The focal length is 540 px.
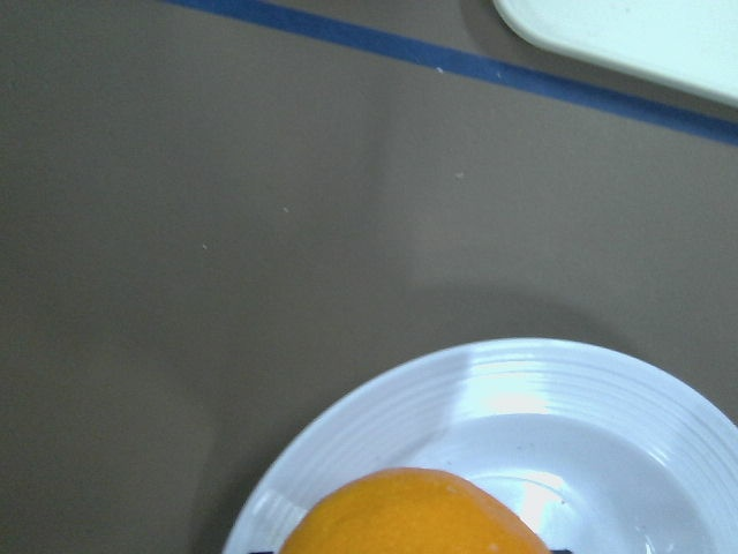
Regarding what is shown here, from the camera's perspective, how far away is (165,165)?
0.730ft

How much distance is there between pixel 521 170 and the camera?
0.231m

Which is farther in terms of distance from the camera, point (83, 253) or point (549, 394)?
point (83, 253)

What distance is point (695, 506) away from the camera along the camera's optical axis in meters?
0.207

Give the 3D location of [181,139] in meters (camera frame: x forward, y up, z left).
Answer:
(0.223, 0.058, 0.078)

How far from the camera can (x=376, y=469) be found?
19.5cm

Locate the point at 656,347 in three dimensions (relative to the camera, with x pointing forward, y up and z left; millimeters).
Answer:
(236, -30, -127)

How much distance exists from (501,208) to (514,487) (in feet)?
0.384

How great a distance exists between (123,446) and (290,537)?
115mm

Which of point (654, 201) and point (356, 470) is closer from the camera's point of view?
point (356, 470)

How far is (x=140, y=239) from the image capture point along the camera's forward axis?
222 mm

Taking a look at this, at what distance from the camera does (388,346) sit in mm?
228

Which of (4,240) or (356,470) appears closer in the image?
(356,470)

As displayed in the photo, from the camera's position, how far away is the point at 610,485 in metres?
0.220

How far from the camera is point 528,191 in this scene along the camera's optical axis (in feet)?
0.760

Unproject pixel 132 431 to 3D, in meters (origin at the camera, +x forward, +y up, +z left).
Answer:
(0.222, -0.063, 0.098)

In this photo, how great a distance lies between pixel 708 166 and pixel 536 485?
0.158m

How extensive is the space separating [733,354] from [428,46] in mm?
192

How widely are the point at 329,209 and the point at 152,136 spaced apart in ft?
0.258

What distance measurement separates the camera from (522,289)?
232 mm

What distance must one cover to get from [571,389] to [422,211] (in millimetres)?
92
